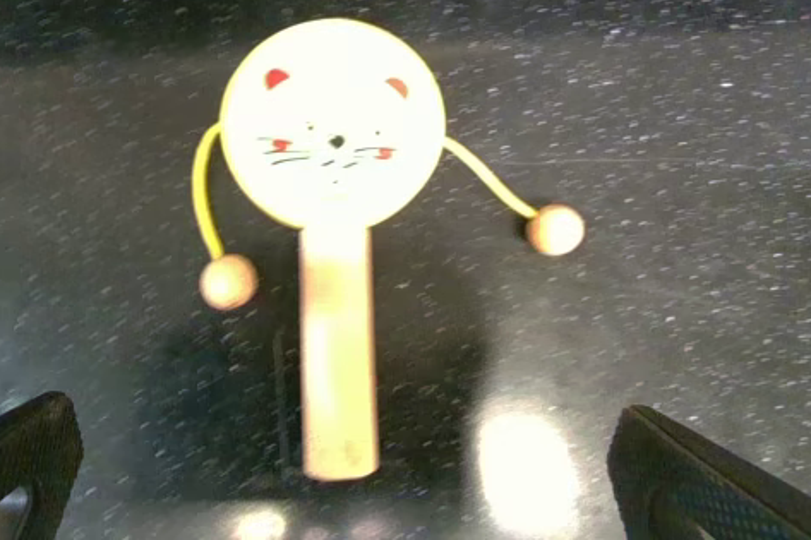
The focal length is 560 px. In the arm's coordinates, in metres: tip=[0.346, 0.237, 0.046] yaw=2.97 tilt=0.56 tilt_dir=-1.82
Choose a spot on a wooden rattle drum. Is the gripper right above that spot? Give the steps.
Wooden rattle drum: at (331, 126)
Spot straight below the gripper: (342, 390)
Gap right in the picture ≈ -0.004 m
Gap up in the picture ≈ 0.054 m
Picture right, in the arm's axes = (cos(yaw), sin(yaw)) = (cos(2.97), sin(2.97)) = (-0.985, 0.171)
Picture up, in the arm's axes = (-sin(yaw), cos(yaw)) = (-0.171, -0.985)
Move = gap right × picture right + gap up × picture up = -0.004 × (-0.985, 0.171) + 0.054 × (-0.171, -0.985) = (-0.005, -0.054) m
New position = tip + move = (0.346, 0.237) + (-0.005, -0.054) = (0.341, 0.183) m
Length of the move = √((-0.005)² + (-0.054)²) = 0.054 m
Lined up (within 0.02 m)? 0.054 ≥ 0.02, so no
